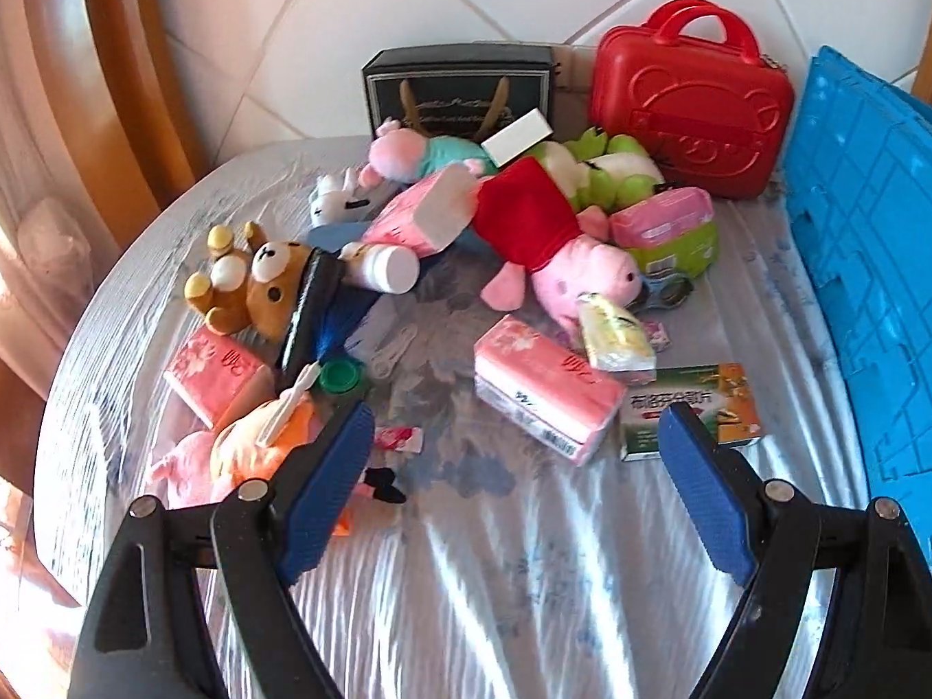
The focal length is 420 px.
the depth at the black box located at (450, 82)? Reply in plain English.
The camera is separated from the black box located at (450, 82) by 537mm.

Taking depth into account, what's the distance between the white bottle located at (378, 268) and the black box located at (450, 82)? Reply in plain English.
A straight line from the white bottle located at (378, 268) to the black box located at (450, 82) would be 324mm long.

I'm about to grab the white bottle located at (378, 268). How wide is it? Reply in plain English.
Side to side, the width of the white bottle located at (378, 268) is about 42mm.

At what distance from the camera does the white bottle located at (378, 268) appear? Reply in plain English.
The camera is separated from the white bottle located at (378, 268) by 362mm.

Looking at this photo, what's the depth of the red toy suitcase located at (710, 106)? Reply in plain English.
The image puts the red toy suitcase located at (710, 106) at a depth of 485mm.

